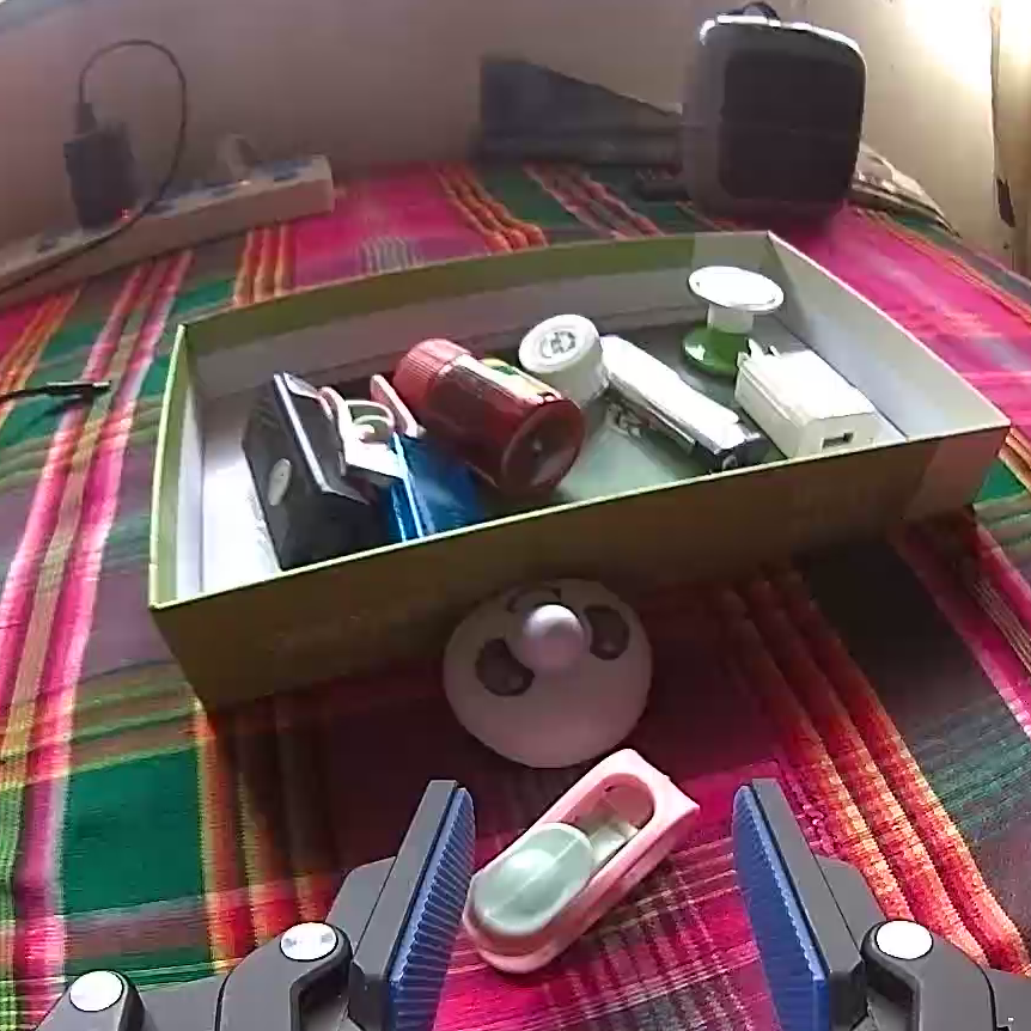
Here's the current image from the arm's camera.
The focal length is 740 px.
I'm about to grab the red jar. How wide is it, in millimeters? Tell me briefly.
Best guess: 28mm.
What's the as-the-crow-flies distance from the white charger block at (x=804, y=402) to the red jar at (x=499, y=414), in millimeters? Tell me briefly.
It's about 97mm.
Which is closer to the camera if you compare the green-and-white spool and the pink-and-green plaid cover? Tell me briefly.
The pink-and-green plaid cover, I think.
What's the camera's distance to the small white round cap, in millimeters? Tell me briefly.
227mm, roughly.
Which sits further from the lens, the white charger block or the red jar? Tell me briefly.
The white charger block lies farther out.
